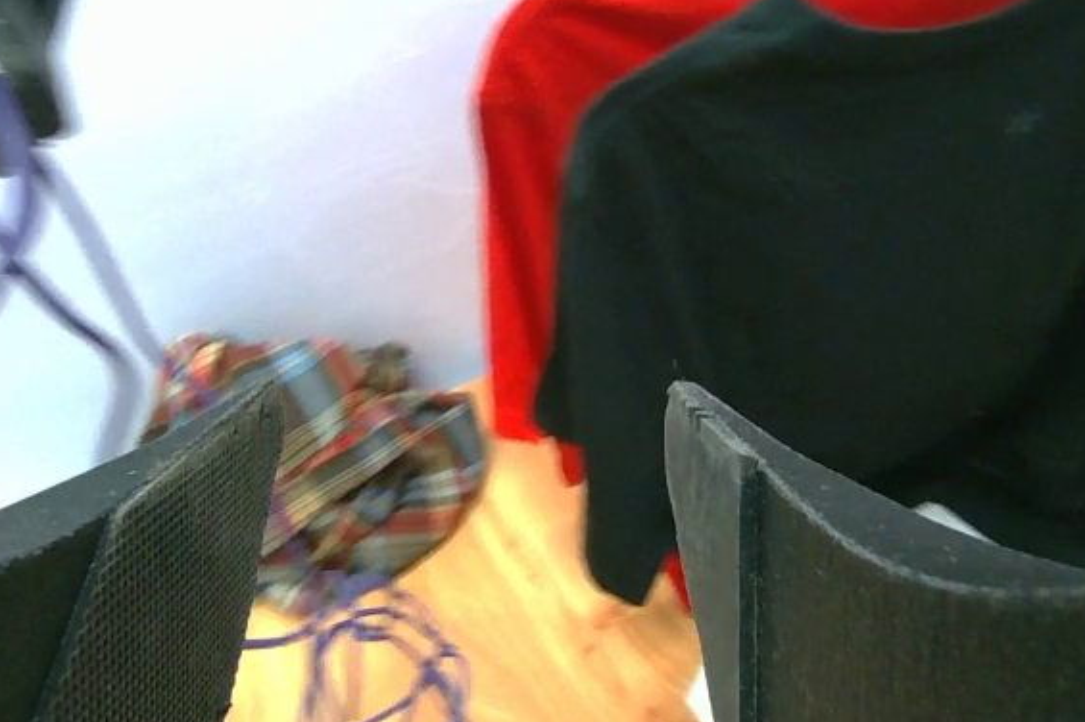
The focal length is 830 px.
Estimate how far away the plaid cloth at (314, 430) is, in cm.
65.8
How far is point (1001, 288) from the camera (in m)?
0.451
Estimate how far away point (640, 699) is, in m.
0.498
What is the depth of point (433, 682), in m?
0.536
